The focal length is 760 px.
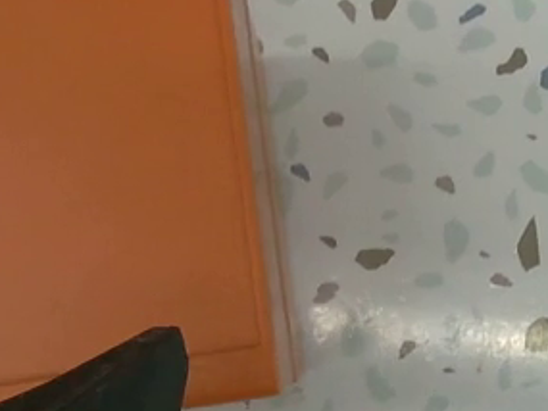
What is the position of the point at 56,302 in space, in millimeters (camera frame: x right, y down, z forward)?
(-64, 29, 238)

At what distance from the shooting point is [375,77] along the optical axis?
394mm

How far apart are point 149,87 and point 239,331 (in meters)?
0.08

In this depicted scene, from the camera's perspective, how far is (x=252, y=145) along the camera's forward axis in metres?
0.25

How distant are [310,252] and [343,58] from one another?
0.337 feet

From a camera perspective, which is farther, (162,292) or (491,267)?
(491,267)

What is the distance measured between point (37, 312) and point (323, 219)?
0.573 ft

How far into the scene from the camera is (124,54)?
0.820 feet

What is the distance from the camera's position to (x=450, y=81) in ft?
1.28

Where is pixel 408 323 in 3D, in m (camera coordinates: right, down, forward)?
(0.067, 0.059, 0.369)

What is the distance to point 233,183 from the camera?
0.787ft

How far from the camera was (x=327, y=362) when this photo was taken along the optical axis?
0.37 m

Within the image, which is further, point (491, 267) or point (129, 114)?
point (491, 267)

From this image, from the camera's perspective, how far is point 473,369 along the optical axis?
0.36 meters

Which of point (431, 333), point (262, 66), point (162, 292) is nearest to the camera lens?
point (162, 292)

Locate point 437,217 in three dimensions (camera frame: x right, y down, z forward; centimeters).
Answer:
(8.3, 0.6, 37.7)

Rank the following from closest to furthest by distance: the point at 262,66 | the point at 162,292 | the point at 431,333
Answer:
the point at 162,292, the point at 431,333, the point at 262,66

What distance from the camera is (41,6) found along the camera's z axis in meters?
0.26

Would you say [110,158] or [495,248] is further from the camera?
[495,248]

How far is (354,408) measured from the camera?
14.32 inches

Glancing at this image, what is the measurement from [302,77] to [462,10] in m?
0.09

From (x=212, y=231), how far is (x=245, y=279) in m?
0.02

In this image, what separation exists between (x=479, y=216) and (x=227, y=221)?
0.18 metres
